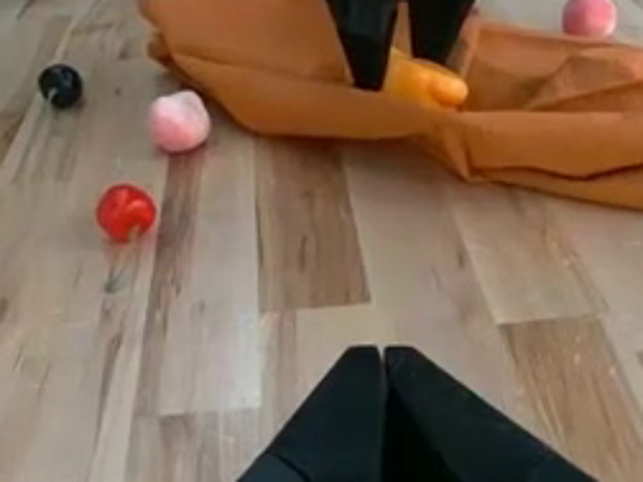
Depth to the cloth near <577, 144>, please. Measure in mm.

361 millimetres

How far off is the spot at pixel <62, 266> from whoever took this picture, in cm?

35.5 centimetres

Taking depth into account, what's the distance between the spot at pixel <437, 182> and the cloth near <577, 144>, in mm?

67 millimetres

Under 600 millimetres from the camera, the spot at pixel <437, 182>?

Yes

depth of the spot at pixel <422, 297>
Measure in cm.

32.8 centimetres

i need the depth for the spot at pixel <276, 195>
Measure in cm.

39.3 centimetres

